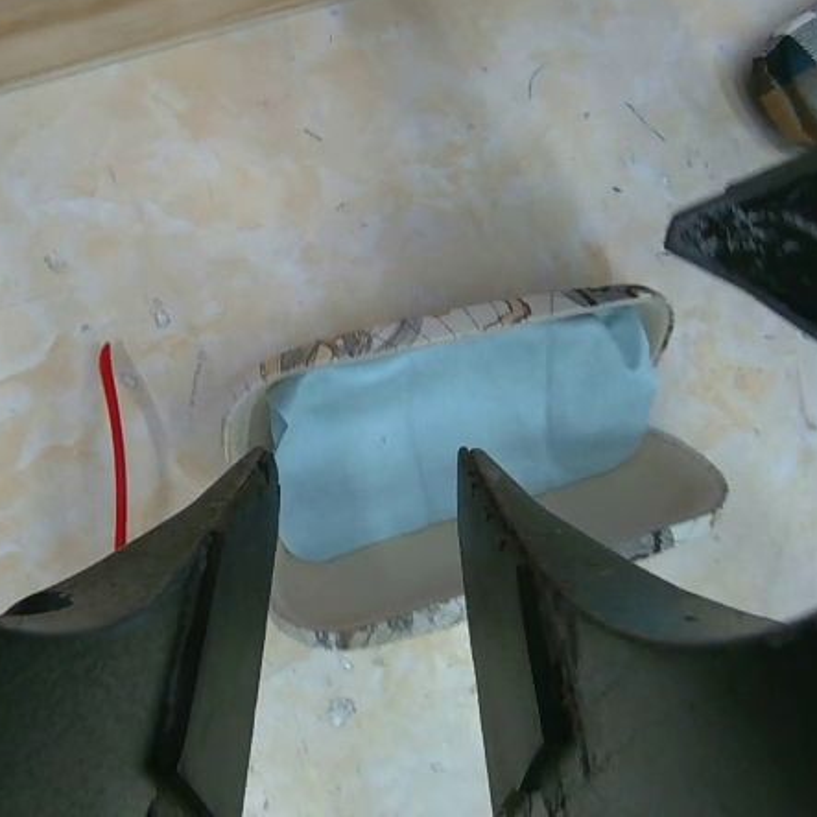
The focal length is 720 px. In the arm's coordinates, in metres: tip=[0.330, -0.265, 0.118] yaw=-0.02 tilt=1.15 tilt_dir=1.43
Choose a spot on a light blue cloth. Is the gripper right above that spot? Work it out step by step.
Light blue cloth: at (552, 397)
Where the gripper would land: (302, 504)
Gap right in the image ≈ 0.082 m
Gap up in the image ≈ 0.037 m
Image right, in the arm's axes = (cos(yaw), sin(yaw)) = (cos(-0.02), sin(-0.02)) = (1.000, -0.020)
Image up, in the arm's axes = (-sin(yaw), cos(yaw)) = (0.020, 1.000)
Move = gap right × image right + gap up × image up = 0.082 × (1.000, -0.020) + 0.037 × (0.020, 1.000) = (0.083, 0.035) m
Goal = tip + move = (0.330, -0.265) + (0.083, 0.035) = (0.413, -0.230) m
Length of the move = √(0.083² + 0.035²) = 0.090 m
Lined up (within 0.02 m)? 0.090 ≥ 0.02, so no
